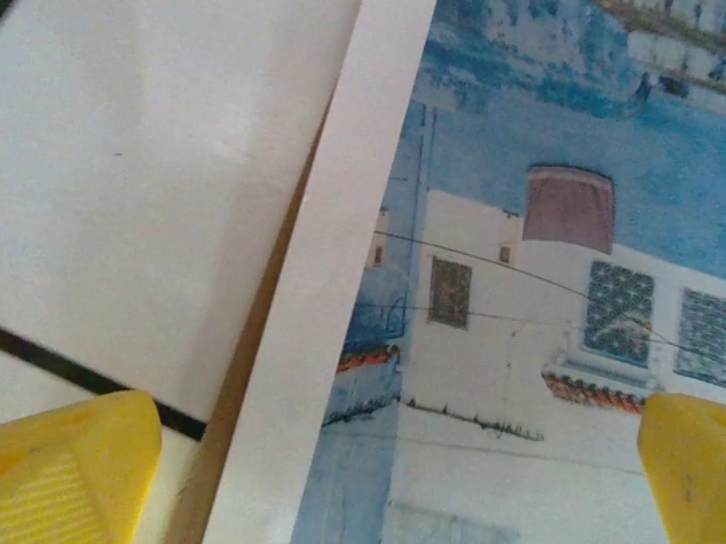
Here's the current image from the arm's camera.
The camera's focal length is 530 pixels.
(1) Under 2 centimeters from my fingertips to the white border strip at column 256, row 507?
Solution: No.
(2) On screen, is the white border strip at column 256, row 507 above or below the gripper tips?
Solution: Below.
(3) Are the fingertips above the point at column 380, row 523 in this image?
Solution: Yes.
